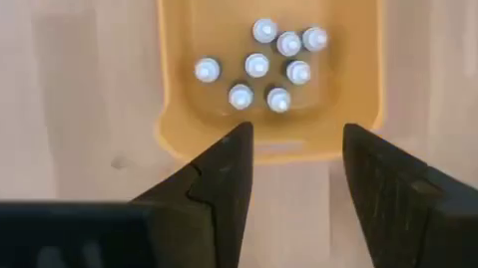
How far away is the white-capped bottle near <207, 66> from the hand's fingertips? 146 mm
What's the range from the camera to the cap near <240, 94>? 252 mm
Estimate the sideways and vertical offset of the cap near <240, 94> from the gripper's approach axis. Left 33 mm and down 36 mm
